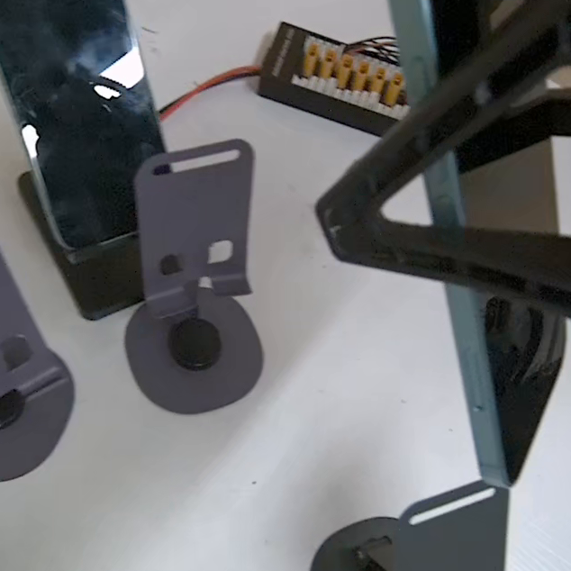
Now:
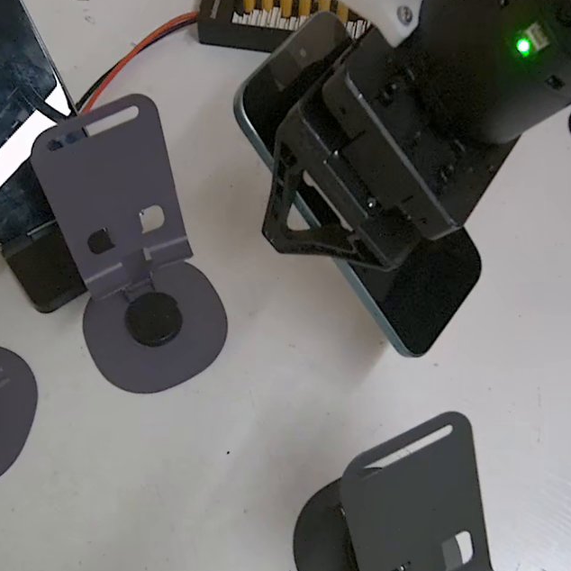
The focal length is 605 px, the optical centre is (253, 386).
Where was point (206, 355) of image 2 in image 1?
[241, 387]
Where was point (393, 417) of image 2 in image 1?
[411, 472]
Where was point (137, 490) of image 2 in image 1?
[164, 506]
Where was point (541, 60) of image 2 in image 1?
moved
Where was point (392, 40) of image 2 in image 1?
moved
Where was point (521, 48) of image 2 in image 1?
moved
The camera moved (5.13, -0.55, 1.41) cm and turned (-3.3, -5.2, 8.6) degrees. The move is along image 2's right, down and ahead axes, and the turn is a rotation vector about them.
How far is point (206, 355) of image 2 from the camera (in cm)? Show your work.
Same point in image 1: (241, 387)
Lens distortion: small
With the camera's turn undone = (241, 387) rotated by (3.3, 5.2, -8.6) degrees = (293, 350)
Shift in x = 293 - 206 = 87 px
Pixels from centre = 293 - 253 = 40 px
Depth = (focal length * move right - pixels from centre * move ahead) / shift = (605 * 5.13 - 40 * 1.41) / 87 = (3103.65 - 56.4) / 87 = 3047.25 / 87 = 35.0 cm
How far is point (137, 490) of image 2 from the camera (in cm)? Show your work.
Same point in image 1: (164, 506)
Lens distortion: small, but non-square pixels can throw off triangulation
Depth ~ 32.1 cm
